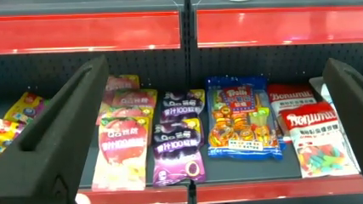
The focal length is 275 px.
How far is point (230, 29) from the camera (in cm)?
29.2
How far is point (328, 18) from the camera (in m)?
0.29
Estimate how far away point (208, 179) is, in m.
0.58
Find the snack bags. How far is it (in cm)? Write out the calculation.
Location: (179, 144)
Edge pixels: (153, 138), (203, 138)
Apparent span = 203 - 153 = 50 px
Actual span ~ 11.8 cm
Depth = focal length * actual span / apparent span = 275 * 11.8 / 50 = 64.9 cm
